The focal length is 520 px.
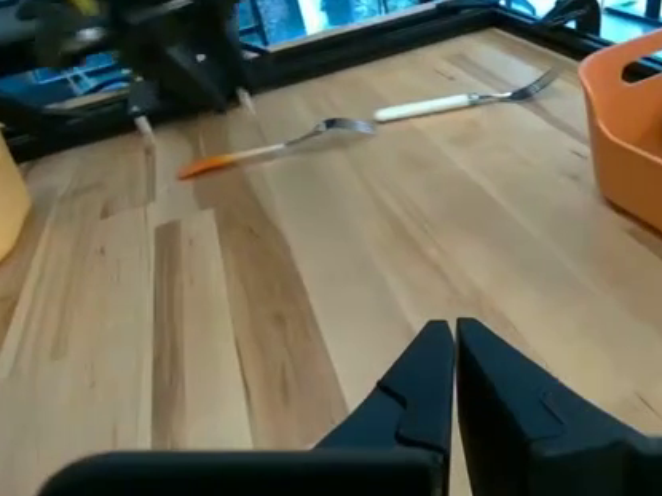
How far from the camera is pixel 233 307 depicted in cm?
31.0

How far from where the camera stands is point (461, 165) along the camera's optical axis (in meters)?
0.377

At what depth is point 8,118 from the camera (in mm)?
559

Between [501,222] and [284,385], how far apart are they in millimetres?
163

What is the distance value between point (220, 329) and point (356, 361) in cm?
8.5

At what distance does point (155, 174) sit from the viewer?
0.481 metres

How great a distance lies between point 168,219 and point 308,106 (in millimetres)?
201

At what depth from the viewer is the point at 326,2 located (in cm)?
325.5

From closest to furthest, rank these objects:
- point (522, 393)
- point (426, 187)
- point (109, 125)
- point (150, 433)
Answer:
point (522, 393), point (150, 433), point (426, 187), point (109, 125)

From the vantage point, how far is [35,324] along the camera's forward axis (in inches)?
13.44

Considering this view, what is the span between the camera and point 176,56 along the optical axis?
396mm

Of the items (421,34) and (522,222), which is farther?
(421,34)

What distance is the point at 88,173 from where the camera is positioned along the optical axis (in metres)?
0.518

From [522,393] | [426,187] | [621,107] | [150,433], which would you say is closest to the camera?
[522,393]

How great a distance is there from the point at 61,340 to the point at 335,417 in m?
0.184

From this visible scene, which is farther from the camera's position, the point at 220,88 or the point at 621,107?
the point at 220,88

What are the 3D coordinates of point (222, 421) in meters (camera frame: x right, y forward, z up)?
(-0.049, 0.247, -0.081)

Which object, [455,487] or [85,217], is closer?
[455,487]

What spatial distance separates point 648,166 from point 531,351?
11.4 cm

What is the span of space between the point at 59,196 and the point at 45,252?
9.4 cm

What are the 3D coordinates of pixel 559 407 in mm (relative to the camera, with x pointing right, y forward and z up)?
(29, 63, -21)

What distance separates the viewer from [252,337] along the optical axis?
28.7 cm

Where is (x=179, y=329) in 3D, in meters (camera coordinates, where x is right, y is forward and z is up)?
(-0.084, 0.306, -0.046)
